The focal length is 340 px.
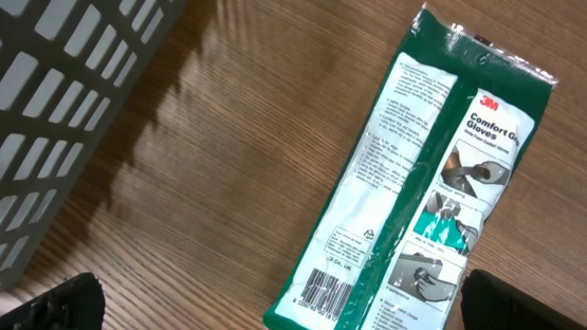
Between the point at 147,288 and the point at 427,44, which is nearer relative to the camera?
the point at 147,288

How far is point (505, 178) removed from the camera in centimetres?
28.6

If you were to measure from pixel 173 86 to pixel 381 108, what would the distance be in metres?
0.174

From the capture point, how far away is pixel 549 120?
30.9 cm

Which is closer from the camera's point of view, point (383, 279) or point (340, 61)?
point (383, 279)

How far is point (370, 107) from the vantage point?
298 mm

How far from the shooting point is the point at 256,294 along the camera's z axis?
280 millimetres

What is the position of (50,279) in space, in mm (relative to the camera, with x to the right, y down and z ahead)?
(-198, 93, 270)

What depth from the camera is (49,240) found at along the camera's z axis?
0.271 metres

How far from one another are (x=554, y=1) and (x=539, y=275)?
24.7 centimetres

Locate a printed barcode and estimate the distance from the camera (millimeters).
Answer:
[322, 290], 267 millimeters

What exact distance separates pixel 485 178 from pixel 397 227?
85mm

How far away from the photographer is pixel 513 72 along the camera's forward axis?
11.93 inches

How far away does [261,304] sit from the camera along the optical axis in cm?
27.9

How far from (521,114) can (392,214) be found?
0.140 m

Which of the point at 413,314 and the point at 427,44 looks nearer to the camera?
the point at 413,314

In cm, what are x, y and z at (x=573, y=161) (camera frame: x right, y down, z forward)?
(24.8, -0.3, 30.8)

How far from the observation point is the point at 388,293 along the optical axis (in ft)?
0.897
